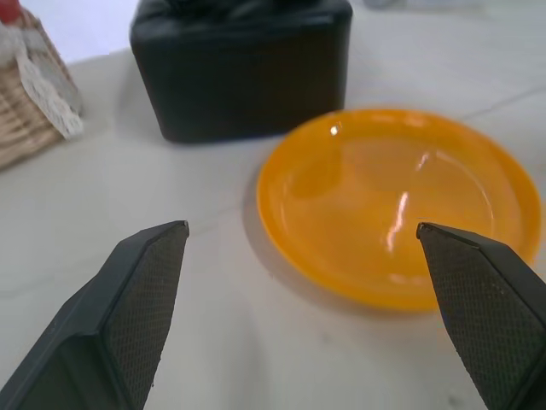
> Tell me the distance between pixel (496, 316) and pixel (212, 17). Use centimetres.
29.7 centimetres.
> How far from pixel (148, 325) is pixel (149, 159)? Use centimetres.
29.6 centimetres.
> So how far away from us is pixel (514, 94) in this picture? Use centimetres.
35.0 centimetres.
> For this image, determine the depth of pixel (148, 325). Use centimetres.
7.1 centimetres.
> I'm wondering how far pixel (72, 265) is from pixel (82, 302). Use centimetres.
23.0 centimetres.
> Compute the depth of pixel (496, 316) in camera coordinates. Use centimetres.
6.8 centimetres.
